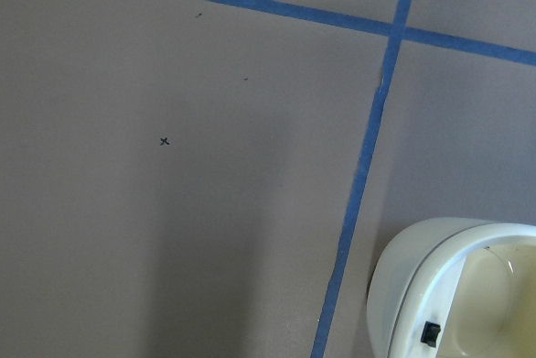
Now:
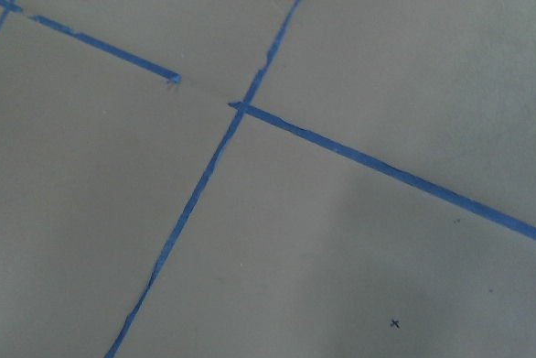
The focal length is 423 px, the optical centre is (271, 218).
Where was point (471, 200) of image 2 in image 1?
out of view
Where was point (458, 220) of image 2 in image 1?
[202, 15]
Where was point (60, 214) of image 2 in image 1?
out of view
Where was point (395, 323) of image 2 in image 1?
[164, 141]
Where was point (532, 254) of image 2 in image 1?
[278, 31]
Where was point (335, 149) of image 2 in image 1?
out of view
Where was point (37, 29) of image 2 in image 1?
out of view
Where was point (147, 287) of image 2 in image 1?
out of view
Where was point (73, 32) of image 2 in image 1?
out of view
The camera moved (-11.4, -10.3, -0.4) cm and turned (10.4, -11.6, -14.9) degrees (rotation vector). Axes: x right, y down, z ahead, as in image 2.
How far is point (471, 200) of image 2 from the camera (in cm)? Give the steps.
Match in image 1: out of view, so can't triangulate
Depth by eye ≈ 37.7 cm
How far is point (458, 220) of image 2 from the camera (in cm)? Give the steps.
Match in image 1: (202, 15)
Lens distortion: small
Corrected for the turn = (202, 15) rotated by (-10.4, 11.6, 14.9) degrees = (330, 103)
Disparity in x = 330 - 458 = -128 px
Pixels from centre = 330 - 271 = 59 px
Depth = (focal length * move right - pixels from centre * move ahead) / disparity = (423 * (-11.4) - 59 * (-0.4)) / (-128) = (-4822.2 - (-23.6)) / (-128) = -4798.6 / (-128) = 37.5 cm
